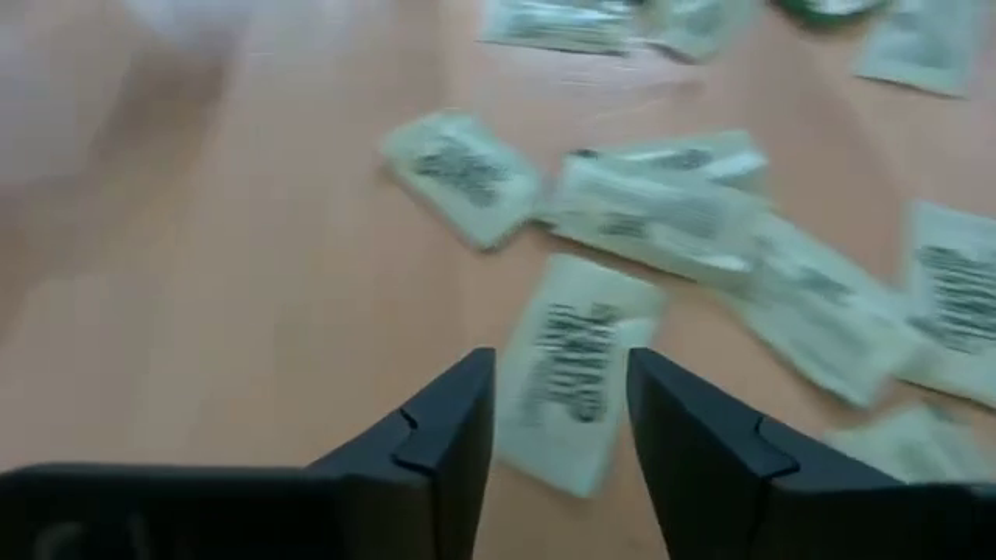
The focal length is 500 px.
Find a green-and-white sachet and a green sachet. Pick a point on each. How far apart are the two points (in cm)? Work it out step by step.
Green-and-white sachet: at (464, 171), depth ≈ 17.3 cm
Green sachet: at (589, 319), depth ≈ 14.1 cm
Gap in the image plane ≈ 6.1 cm
Depth gap = 17.3 - 14.1 = 3.2 cm
Distance = √(gap in the image plane² + depth gap²) = √(6.1² + 3.2²) = 6.9 cm
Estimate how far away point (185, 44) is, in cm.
22.9
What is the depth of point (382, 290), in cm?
15.2
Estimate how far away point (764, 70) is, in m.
0.188
